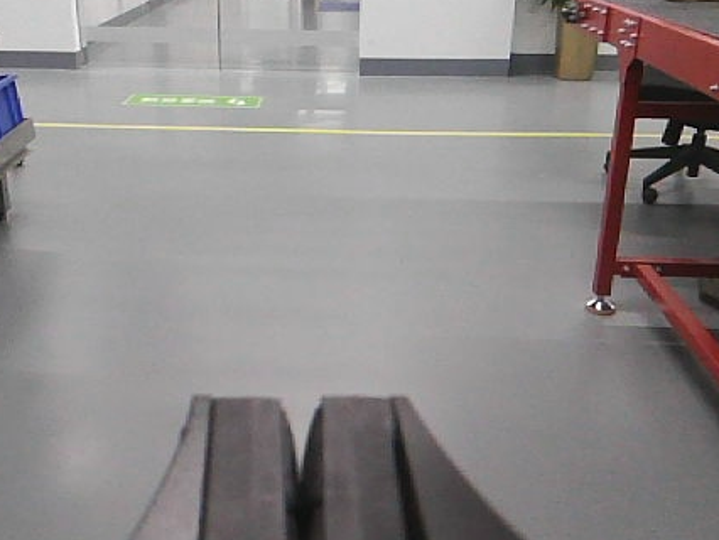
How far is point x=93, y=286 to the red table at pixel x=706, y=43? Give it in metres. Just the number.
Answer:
1.66
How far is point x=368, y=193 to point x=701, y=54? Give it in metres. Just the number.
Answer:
1.59
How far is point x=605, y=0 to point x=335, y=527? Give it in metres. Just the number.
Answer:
2.58
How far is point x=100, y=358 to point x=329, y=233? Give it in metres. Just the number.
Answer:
1.00
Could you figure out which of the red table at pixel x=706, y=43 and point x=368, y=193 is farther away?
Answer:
point x=368, y=193
